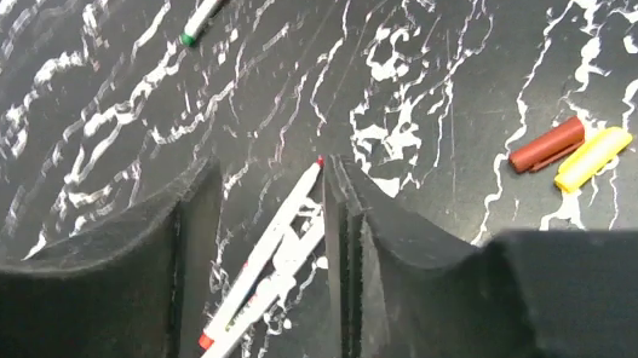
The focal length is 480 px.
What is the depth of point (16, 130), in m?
0.449
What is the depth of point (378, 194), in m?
0.106
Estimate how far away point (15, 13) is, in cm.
54.0
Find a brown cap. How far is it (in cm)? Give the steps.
Position in the image: (564, 138)
Edges: (515, 168), (582, 128)
Span in the image = sqrt((582 - 515)^2 + (168 - 128)^2) = 78 px
Real span: about 4.0 cm
Depth = focal length * real span / span in the image = 480 * 4.0 / 78 = 24.6 cm
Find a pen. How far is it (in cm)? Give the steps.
Position in the image: (287, 213)
Edges: (202, 347), (321, 158)
Span in the image = sqrt((321 - 202)^2 + (347 - 158)^2) = 223 px
Real span: about 13.4 cm
Depth = focal length * real span / span in the image = 480 * 13.4 / 223 = 28.8 cm
